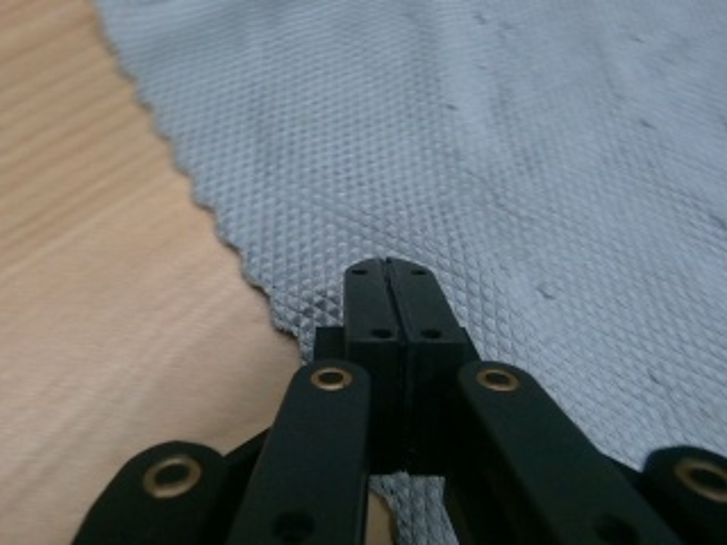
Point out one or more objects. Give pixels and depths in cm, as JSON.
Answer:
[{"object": "cloth", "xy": [562, 148], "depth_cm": 18.8}]

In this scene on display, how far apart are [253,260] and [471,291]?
0.191ft

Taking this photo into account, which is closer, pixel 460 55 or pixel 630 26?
pixel 460 55

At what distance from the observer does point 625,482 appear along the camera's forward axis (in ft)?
0.174

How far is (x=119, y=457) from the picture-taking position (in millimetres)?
112

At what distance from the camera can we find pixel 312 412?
63mm

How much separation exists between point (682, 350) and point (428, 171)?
9.1cm

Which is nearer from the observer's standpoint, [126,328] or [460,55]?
[126,328]

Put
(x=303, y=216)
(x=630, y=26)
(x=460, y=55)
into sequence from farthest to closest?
(x=630, y=26) → (x=460, y=55) → (x=303, y=216)

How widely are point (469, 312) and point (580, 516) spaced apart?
77mm

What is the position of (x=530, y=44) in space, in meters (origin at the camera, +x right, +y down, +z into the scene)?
(0.070, -0.096, 0.209)

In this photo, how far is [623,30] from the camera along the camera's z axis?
22.4 centimetres

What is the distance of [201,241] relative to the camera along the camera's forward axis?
0.465 ft

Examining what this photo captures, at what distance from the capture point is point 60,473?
10.8cm

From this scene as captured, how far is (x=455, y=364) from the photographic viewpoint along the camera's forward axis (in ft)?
0.256

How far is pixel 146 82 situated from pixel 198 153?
1.37 inches

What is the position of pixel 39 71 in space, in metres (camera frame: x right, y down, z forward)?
(-0.109, -0.068, 0.159)

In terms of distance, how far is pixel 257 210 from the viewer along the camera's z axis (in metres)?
0.147
